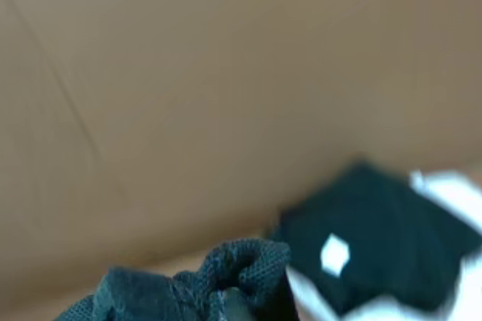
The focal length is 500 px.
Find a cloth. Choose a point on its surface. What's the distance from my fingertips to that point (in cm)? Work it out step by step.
Where the fingertips would meet: at (201, 314), depth ≈ 9.5 cm
Cloth: at (366, 224), depth ≈ 64.4 cm
Forward = object depth - fingertip depth = 64.4 - 9.5 = 54.9 cm
Right of the fingertips ≈ 21.2 cm
Down from the fingertips ≈ 8.7 cm
Total distance = √(forward² + right² + down²) = √(54.9² + 21.2² + 8.7²) = 59.5 cm
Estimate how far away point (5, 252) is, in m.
0.767
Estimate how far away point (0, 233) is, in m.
0.738
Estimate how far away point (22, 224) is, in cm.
73.5
